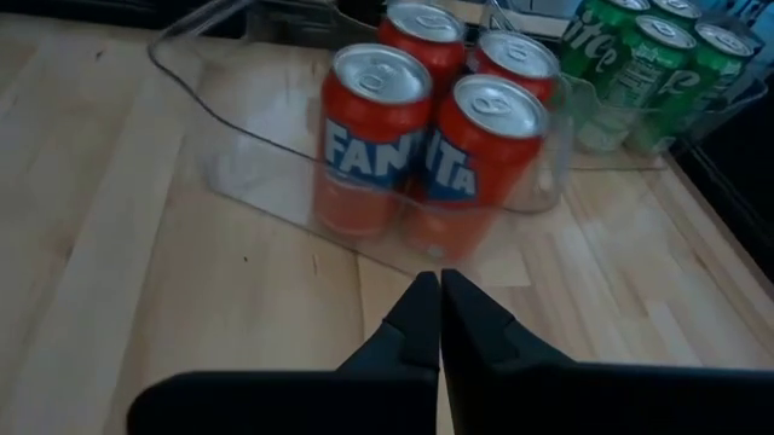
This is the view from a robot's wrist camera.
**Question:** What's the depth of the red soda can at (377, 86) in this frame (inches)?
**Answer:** Roughly 8.3 in.

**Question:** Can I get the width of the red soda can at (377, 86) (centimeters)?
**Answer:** Around 6.0 cm, I'd say.

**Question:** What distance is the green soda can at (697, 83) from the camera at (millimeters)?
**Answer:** 370 mm, roughly.

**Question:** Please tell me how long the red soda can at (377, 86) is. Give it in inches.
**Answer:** 5.1 in or so.

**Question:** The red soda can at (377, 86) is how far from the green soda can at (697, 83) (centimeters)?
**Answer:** Roughly 34.3 cm in a straight line.

